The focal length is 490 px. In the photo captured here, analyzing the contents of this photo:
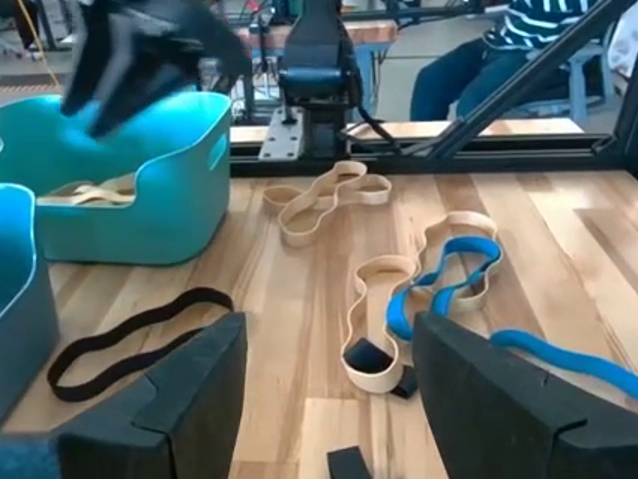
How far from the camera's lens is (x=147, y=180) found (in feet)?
1.289

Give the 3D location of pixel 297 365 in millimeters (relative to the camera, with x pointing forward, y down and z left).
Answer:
(354, 92, 16)

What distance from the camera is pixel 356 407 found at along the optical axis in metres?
0.320

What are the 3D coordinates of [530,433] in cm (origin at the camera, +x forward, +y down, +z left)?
(6.5, 2.6, -2.8)

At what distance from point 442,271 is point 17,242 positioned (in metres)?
0.353

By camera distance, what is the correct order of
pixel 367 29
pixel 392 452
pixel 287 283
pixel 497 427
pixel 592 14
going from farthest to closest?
1. pixel 367 29
2. pixel 592 14
3. pixel 287 283
4. pixel 392 452
5. pixel 497 427

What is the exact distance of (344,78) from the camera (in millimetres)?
540

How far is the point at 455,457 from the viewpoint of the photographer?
86 millimetres

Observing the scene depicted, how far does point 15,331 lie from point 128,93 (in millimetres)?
176

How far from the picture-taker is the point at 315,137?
1.982 feet

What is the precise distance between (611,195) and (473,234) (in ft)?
0.613

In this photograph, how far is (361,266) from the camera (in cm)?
43.1

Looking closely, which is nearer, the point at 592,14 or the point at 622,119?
the point at 592,14

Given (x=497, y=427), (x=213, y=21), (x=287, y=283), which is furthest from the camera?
(x=287, y=283)

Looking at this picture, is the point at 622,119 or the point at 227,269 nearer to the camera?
the point at 227,269

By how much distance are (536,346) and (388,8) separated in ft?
5.623

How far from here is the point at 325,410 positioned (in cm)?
32.0

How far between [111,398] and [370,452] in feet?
0.850

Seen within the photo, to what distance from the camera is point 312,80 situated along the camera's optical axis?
54.4 centimetres

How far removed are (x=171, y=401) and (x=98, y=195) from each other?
50.0 centimetres

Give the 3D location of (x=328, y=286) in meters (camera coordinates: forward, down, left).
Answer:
(0.431, 0.041, -0.007)

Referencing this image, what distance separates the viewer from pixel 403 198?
56.1cm

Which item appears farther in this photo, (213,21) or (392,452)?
(392,452)
